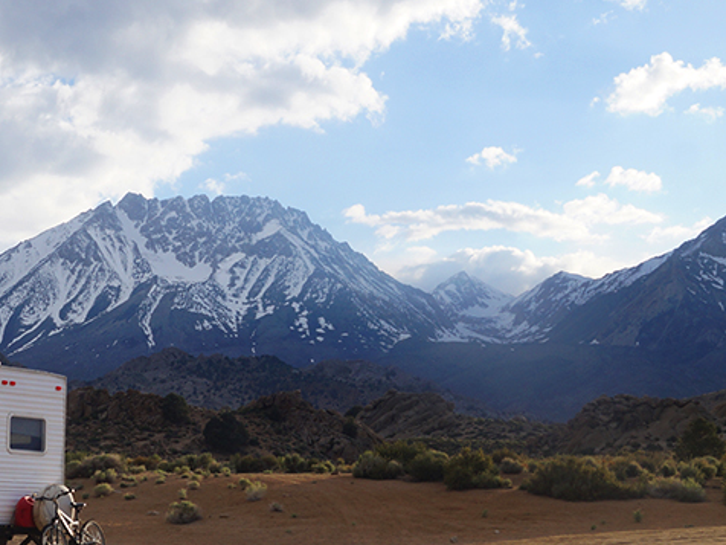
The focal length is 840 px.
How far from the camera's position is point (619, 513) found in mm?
20757

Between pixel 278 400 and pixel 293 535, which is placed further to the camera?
pixel 278 400

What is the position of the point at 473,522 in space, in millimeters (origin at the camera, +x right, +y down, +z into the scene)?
(2571, 5935, 20141)

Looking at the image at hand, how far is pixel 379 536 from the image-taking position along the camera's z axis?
725 inches

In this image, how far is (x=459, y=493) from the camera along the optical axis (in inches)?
918

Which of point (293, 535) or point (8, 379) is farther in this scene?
point (293, 535)

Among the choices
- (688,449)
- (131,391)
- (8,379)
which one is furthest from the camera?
(131,391)

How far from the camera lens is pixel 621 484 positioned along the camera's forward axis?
23.1m

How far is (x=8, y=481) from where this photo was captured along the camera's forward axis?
1181 centimetres

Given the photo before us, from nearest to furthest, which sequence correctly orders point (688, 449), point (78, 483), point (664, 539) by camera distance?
point (664, 539) → point (78, 483) → point (688, 449)

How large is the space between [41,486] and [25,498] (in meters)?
0.48

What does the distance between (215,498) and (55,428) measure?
34.6 feet

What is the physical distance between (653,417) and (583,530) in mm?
37049

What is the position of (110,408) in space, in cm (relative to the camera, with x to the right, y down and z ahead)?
(-1583, 853, 5089)

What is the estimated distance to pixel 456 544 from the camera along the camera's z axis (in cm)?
1744

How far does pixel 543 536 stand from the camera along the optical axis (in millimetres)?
17951

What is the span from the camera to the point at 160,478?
85.3ft

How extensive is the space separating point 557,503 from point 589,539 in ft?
16.2

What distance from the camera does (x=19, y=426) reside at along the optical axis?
12179 millimetres

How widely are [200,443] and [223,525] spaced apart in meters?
25.7

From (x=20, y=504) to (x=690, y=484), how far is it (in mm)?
17172

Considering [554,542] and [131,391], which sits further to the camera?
[131,391]

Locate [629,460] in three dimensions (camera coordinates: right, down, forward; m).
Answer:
(8.98, 6.44, 29.80)
